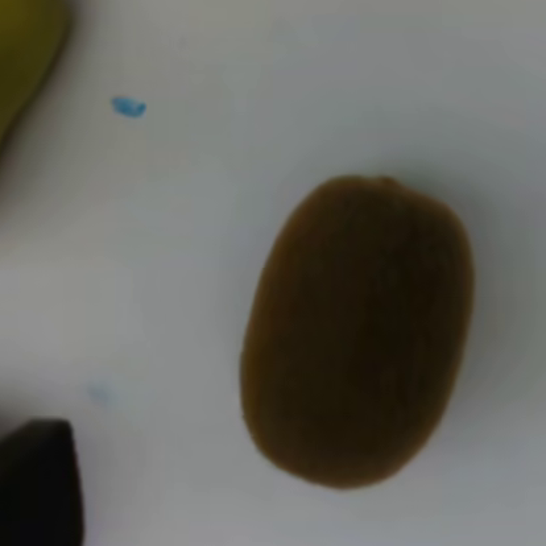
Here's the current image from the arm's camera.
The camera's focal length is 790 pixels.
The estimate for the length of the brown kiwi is 77 mm.
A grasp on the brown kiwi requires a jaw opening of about 55 mm.
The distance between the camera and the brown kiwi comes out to 191 mm.
